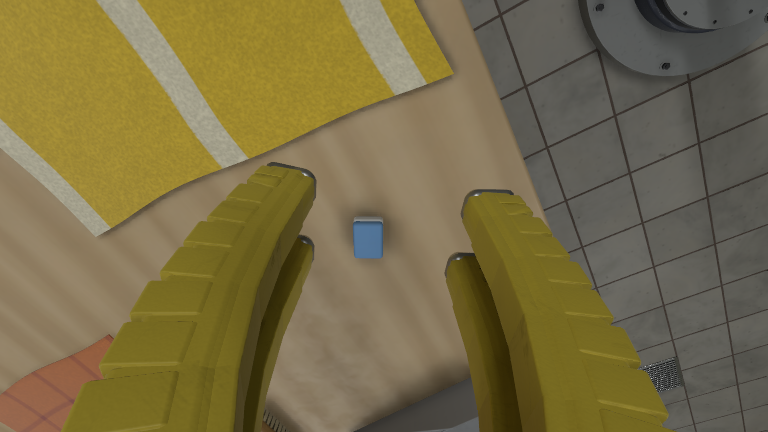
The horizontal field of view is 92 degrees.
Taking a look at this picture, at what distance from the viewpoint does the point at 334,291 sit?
37.1cm

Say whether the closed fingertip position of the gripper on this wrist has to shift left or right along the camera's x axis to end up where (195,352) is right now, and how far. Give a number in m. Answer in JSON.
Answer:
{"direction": "left", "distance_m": 0.034}

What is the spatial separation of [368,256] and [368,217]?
35mm

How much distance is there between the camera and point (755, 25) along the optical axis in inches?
36.38

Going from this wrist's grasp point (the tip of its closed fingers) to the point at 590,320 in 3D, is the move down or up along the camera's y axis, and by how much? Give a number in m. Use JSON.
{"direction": "down", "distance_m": 0.018}

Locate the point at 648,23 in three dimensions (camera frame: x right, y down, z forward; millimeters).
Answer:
(657, -478, 924)

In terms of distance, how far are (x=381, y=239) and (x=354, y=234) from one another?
0.02 m

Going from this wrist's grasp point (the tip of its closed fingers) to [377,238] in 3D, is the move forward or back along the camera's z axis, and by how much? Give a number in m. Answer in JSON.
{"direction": "forward", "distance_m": 0.175}

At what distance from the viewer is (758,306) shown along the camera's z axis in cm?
139.3

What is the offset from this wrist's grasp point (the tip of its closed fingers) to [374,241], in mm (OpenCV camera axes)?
(-9, 15, 177)

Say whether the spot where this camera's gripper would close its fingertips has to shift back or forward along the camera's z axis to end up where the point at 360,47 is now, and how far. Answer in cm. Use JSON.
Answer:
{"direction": "forward", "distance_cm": 11.7}

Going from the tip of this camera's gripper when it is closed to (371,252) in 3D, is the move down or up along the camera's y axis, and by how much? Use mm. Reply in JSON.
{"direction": "down", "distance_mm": 26}

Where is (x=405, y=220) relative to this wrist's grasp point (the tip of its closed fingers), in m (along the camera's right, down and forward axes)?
(0.019, -0.003, 0.186)

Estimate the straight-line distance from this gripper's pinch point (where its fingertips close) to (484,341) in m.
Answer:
0.05

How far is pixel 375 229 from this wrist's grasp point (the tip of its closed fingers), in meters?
0.17

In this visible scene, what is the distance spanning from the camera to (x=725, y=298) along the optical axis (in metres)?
1.38

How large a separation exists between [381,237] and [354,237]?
0.02 metres

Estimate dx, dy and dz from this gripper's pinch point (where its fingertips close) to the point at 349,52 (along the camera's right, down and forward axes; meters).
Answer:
(-0.025, -0.123, 0.118)

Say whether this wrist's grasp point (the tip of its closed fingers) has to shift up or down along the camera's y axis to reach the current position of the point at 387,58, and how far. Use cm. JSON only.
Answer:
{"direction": "up", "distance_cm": 11.9}

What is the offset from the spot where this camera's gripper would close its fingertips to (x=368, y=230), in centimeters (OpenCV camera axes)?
(-1.4, 0.6, 17.2)
